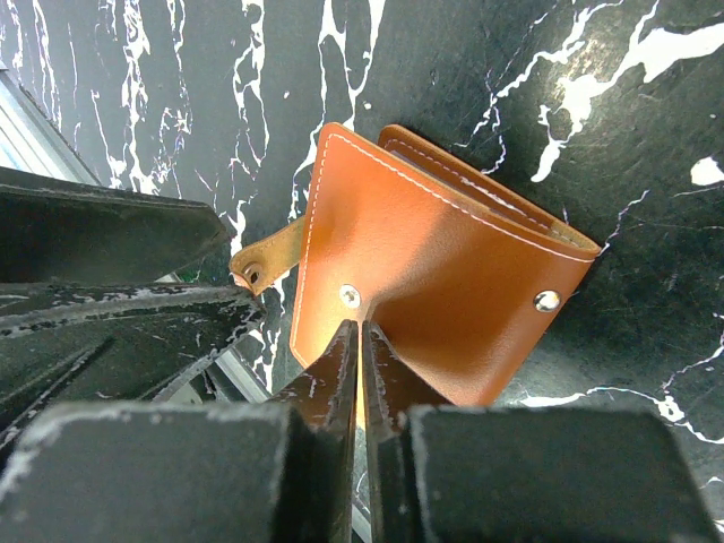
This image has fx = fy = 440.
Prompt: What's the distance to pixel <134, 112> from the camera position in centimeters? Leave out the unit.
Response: 24.5

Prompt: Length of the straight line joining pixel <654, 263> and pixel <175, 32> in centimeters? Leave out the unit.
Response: 20.8

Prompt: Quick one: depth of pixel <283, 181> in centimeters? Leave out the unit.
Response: 17.9

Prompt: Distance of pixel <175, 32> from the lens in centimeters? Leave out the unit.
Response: 19.6

